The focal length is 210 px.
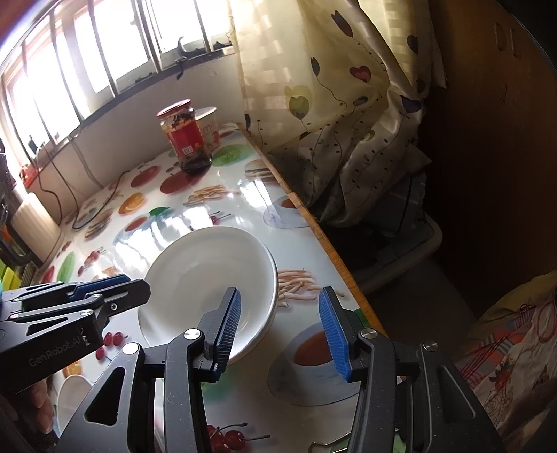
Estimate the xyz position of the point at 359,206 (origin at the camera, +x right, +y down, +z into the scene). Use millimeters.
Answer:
(178, -66, 443)

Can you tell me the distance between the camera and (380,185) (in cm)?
41.3

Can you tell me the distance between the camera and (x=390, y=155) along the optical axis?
361mm

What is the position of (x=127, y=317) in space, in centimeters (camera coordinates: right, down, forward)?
(-17.8, 9.5, 19.4)

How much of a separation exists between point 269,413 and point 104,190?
2.203 ft

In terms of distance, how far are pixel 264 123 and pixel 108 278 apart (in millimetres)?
448

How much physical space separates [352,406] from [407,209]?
51.2 cm

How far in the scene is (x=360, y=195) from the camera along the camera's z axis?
42.8cm

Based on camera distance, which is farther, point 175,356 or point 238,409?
point 238,409

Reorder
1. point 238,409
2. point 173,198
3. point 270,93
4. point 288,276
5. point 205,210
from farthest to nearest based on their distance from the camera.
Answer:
point 270,93, point 173,198, point 205,210, point 288,276, point 238,409

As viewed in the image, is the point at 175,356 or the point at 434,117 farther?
the point at 434,117

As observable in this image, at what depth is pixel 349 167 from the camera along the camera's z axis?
0.407 meters

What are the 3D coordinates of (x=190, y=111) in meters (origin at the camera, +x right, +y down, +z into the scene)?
(-0.148, -0.212, 0.297)

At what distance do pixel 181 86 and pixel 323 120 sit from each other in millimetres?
383

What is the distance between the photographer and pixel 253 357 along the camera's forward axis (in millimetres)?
154

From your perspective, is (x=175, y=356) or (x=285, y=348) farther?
(x=285, y=348)

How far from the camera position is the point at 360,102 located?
0.368m

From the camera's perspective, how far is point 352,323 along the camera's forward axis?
0.085 meters

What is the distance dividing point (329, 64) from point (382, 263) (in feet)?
1.707

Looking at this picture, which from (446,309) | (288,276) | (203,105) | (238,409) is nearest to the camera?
(238,409)

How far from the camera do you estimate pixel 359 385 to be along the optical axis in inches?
4.80

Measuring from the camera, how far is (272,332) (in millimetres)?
165
